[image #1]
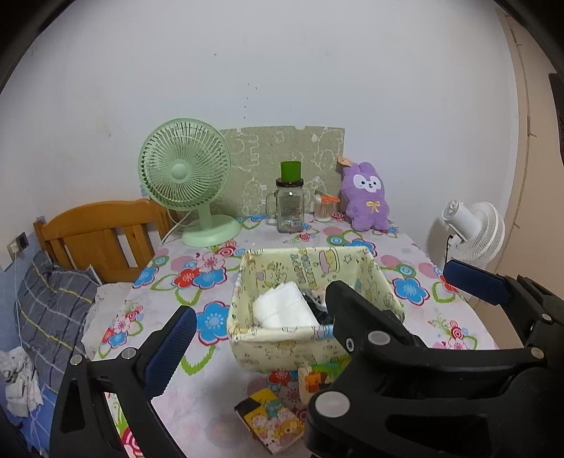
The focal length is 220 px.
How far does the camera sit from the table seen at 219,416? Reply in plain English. Close to 19.3 cm.
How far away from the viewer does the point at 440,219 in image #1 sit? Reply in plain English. Depth: 76.8 cm.
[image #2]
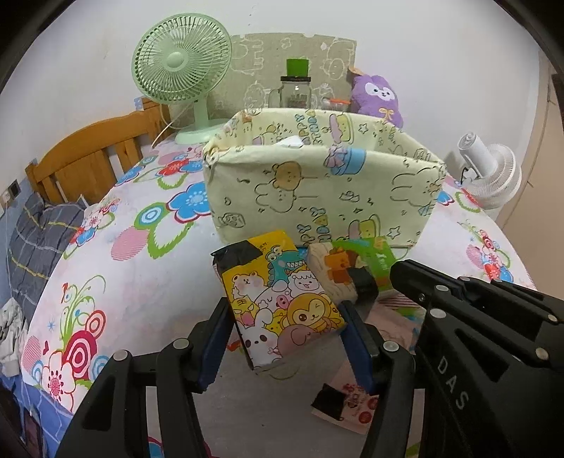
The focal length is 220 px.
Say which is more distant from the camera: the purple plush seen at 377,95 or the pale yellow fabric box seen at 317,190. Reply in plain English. The purple plush is further.
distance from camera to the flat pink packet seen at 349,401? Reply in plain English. Roughly 10.6 cm from the viewpoint.
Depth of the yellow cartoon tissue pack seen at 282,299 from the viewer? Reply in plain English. Its depth is about 10.4 cm.
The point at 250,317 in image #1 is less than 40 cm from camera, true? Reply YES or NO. YES
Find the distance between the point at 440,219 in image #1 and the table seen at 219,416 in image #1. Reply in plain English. Straight line: 100.7 cm.
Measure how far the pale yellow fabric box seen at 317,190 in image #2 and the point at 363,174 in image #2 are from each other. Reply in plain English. About 3.6 cm.
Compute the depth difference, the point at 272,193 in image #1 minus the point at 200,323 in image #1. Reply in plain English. Approximately 34.7 cm.
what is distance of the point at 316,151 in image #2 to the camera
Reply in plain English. 12.9 cm from the camera.
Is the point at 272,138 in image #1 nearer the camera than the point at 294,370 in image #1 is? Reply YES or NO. NO
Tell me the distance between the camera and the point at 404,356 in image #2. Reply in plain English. I'd estimate 6.4 cm.
